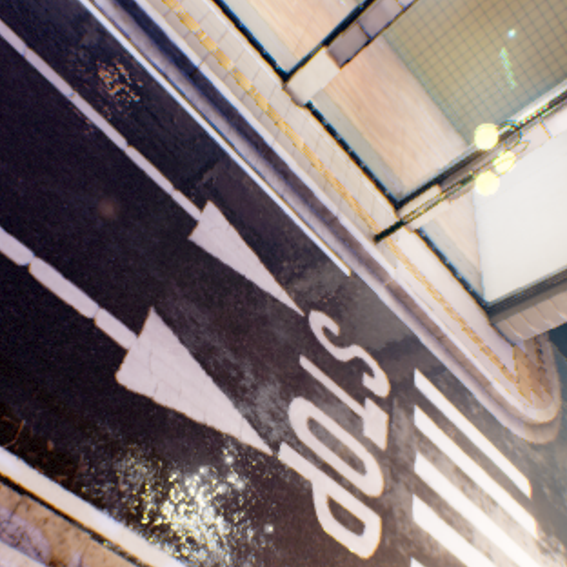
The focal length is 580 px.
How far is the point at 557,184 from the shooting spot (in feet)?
42.7

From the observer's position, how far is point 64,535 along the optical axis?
3584 millimetres

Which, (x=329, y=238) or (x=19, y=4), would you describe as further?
(x=329, y=238)

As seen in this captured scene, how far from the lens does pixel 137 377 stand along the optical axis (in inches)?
186

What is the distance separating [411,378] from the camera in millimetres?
8428

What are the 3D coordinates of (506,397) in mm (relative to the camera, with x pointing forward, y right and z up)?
(10276, 3850, -2035)

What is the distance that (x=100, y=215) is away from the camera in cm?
538

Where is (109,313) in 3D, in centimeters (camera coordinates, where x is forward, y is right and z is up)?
(486, -149, -27)

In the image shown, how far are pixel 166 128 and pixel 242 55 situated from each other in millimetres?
2683

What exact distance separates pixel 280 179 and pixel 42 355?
4.97m

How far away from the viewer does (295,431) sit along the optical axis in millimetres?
5900

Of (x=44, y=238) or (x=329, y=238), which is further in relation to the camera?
(x=329, y=238)

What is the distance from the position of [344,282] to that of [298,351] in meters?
1.96

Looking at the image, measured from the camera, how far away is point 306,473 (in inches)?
224

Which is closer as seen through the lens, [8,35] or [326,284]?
[8,35]

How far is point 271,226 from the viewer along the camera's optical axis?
7603 millimetres

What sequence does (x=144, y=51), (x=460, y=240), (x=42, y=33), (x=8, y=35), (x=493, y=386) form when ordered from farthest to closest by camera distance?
(x=460, y=240)
(x=493, y=386)
(x=144, y=51)
(x=42, y=33)
(x=8, y=35)

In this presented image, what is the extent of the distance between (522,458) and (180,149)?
7694 mm

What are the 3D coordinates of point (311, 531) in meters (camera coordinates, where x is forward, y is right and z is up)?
(5.34, 0.26, -2.38)

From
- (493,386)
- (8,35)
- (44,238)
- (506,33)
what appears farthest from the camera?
(506,33)

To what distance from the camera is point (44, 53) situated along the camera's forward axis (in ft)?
19.5

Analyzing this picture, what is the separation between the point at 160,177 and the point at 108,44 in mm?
1793

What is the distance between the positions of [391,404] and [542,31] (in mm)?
11826
